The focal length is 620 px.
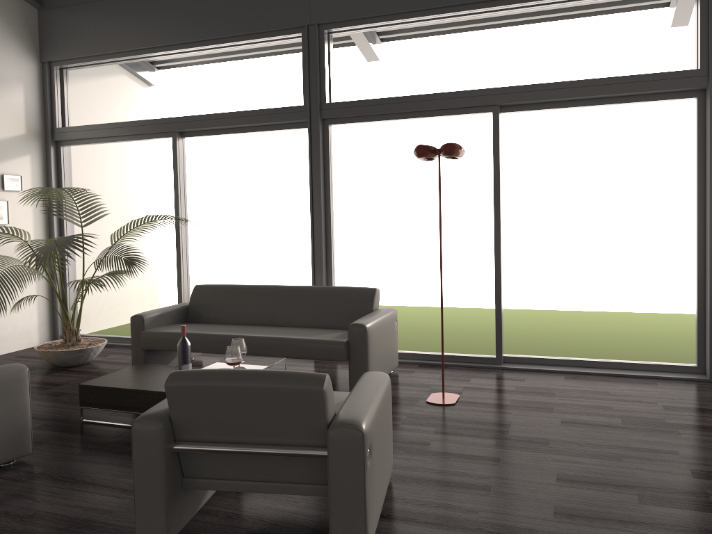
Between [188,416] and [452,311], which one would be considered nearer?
[188,416]

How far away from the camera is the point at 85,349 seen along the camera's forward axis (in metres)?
5.54

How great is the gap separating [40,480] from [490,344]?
424cm

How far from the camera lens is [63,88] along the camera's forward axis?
22.4 feet

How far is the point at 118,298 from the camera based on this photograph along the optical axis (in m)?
7.82

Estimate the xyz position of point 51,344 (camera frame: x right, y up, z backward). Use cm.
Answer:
(-285, -95, -577)

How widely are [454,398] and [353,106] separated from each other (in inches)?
107

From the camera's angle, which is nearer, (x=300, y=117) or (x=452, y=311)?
(x=300, y=117)

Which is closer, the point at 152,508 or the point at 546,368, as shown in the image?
the point at 152,508

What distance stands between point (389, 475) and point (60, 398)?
296cm

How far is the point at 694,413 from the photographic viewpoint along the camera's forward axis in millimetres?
3947

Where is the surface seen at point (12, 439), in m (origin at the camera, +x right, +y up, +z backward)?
(-1.85, -1.05, -3.32)

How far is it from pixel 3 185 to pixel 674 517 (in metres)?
6.39

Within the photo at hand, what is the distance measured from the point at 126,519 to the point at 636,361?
402 cm

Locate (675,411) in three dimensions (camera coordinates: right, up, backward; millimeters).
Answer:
(2073, -1091, -3997)

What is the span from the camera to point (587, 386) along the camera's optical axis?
15.1ft

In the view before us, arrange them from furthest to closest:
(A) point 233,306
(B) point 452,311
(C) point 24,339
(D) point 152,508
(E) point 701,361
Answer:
(B) point 452,311 > (C) point 24,339 > (A) point 233,306 > (E) point 701,361 > (D) point 152,508

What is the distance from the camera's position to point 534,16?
6675 millimetres

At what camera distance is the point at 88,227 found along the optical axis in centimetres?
736

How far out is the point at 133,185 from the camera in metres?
8.11

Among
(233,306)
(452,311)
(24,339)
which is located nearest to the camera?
(233,306)

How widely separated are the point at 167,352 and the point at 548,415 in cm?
322

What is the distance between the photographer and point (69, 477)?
3.17 metres
